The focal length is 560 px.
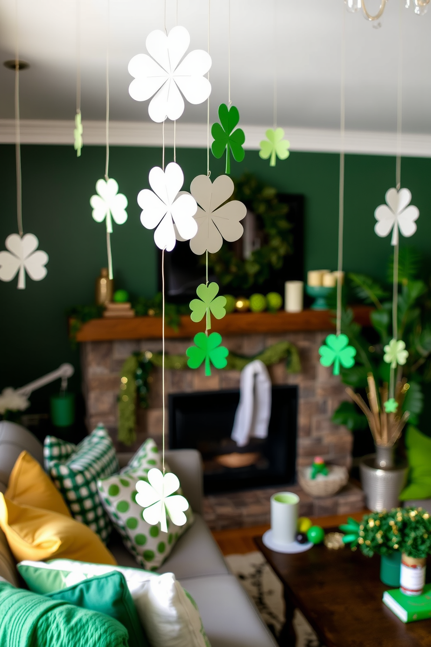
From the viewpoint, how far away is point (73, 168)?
349 cm

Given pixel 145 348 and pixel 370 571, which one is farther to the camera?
pixel 145 348

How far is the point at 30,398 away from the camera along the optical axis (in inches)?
140

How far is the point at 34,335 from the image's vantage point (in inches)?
140

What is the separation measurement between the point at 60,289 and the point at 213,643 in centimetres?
243

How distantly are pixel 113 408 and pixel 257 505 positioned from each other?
1093mm

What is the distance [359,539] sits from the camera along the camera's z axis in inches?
78.2

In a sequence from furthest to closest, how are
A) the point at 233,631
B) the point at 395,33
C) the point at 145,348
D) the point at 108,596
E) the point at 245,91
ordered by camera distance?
1. the point at 145,348
2. the point at 245,91
3. the point at 395,33
4. the point at 233,631
5. the point at 108,596

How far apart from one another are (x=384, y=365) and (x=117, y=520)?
2106mm

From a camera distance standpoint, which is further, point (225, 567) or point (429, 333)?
point (429, 333)

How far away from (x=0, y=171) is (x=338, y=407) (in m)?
2.59

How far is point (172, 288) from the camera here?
363 centimetres

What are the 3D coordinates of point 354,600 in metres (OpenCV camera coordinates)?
(0.48, 0.95, 1.93)

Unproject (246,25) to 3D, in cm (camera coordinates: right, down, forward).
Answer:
(11, -107, 202)

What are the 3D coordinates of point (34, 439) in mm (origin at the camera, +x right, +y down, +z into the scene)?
(-799, 511, 2492)

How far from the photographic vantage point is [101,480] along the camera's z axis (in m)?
2.11

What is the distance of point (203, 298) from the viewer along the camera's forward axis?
860mm

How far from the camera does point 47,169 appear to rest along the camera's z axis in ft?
11.3

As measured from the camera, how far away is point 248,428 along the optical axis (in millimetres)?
3523

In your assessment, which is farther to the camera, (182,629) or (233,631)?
(233,631)

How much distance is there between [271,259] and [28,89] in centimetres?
174

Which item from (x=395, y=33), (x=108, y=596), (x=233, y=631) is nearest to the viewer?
(x=108, y=596)

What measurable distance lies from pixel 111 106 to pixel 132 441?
189cm
